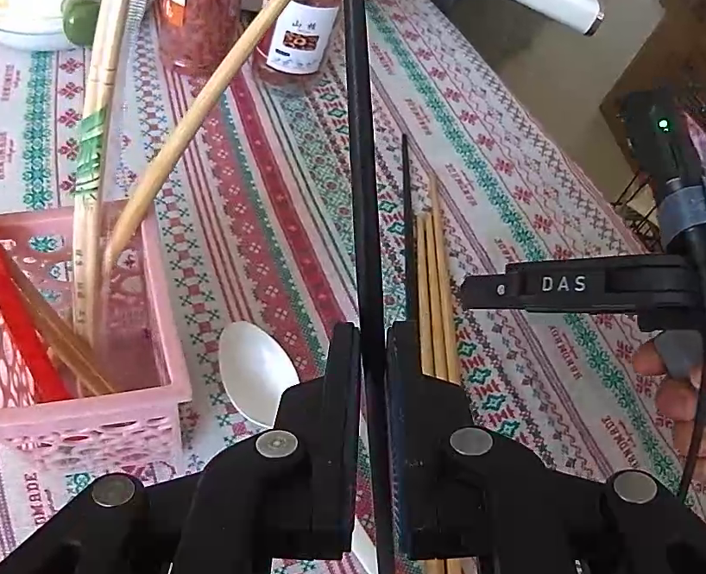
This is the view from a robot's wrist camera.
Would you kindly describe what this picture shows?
A black gripper holds a long dark stick above a table with a patterned cloth, where chopsticks, a spoon, jars and a plastic basket can be seen.
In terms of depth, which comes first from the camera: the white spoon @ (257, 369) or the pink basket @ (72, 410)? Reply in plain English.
Between the white spoon @ (257, 369) and the pink basket @ (72, 410), the one that comes first in depth is the pink basket.
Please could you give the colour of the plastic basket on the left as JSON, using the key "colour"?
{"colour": "pink"}
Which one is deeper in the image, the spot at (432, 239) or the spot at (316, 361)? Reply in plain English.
Comparing the spot at (316, 361) with the spot at (432, 239), the object at greater depth is the spot at (432, 239).
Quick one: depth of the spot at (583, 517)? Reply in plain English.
The distance between the lens and the spot at (583, 517) is 7.0 centimetres.
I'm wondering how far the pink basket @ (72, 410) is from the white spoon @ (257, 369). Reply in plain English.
Going straight from the white spoon @ (257, 369) to the pink basket @ (72, 410) covers 12.6 centimetres.
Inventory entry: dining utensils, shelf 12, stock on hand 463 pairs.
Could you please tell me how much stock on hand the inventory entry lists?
The entry lists 463 pairs in stock.
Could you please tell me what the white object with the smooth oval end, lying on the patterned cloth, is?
It is a spoon.
